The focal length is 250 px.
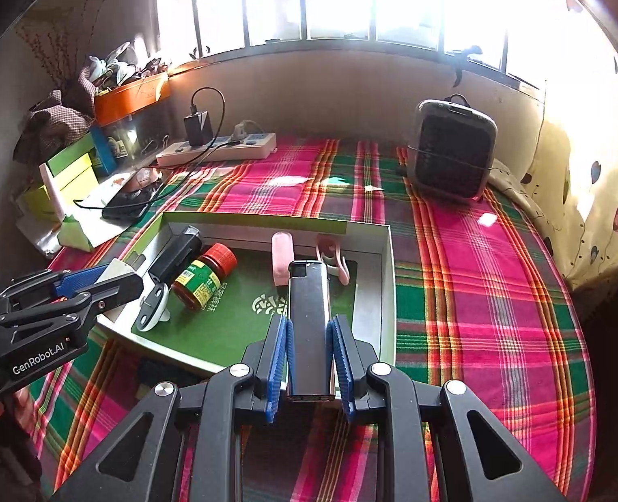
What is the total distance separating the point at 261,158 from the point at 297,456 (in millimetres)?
421

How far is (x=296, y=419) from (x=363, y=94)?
52.9cm

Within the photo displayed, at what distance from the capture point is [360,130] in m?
0.475

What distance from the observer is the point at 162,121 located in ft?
1.761

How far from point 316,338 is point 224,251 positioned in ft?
0.406

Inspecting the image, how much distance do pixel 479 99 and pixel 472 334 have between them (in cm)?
46.1

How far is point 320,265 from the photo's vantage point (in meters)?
0.142

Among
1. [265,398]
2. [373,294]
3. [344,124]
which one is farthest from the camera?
[344,124]

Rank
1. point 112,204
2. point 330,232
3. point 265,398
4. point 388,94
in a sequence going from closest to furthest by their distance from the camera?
point 265,398 < point 330,232 < point 112,204 < point 388,94

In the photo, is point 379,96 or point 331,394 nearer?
point 331,394

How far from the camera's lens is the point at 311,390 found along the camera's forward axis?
101 millimetres

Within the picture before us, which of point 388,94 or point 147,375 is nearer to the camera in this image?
point 147,375

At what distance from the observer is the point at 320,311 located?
0.123m

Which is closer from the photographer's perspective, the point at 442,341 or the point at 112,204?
the point at 442,341

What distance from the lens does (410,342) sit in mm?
169

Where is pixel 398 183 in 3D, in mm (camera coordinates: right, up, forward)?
(131, 101, 343)

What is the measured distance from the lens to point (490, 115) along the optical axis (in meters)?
0.351

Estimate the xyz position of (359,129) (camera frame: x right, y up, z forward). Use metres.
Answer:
(0.107, 0.256, 0.474)

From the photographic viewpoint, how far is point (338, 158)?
0.403 metres

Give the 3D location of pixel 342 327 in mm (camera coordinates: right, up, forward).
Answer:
(15, -33, 105)

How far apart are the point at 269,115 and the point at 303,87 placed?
0.103 meters

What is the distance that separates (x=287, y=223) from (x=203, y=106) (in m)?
0.523

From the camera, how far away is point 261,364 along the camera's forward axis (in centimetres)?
8.1
